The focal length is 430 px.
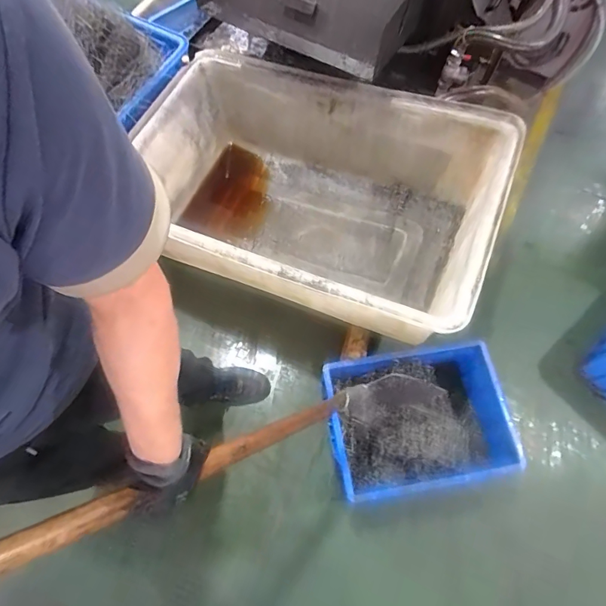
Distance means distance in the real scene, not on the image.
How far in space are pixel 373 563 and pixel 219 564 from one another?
402 mm

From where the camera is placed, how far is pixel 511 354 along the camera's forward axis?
1.42 m

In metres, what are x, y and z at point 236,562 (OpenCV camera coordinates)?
(-0.173, 0.679, 1.112)

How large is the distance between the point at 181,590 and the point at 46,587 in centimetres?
32.4

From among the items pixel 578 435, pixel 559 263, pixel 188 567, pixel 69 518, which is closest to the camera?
pixel 69 518

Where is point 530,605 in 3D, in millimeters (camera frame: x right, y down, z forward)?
(558, 739, 1041)

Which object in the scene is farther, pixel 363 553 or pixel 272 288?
pixel 272 288

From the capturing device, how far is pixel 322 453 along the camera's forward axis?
4.018ft

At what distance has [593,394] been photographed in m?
1.34

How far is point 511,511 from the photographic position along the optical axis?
117.8 centimetres

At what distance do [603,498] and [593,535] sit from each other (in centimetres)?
11.3

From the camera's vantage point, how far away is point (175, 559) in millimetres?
1098

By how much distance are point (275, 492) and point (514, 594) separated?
2.125 feet

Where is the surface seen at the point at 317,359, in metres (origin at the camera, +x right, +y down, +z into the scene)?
(0.046, 0.177, 1.329)

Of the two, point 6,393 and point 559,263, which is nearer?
point 6,393

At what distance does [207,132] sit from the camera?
147.1 centimetres

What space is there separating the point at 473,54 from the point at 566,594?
4.876 feet

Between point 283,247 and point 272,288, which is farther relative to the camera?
point 283,247

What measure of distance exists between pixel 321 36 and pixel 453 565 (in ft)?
4.82

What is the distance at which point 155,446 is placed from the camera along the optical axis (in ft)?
1.61

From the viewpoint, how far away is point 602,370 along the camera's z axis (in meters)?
1.29

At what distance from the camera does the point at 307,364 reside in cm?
132.9

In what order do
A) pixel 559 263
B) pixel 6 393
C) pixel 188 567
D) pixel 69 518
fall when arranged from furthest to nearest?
pixel 559 263
pixel 188 567
pixel 69 518
pixel 6 393
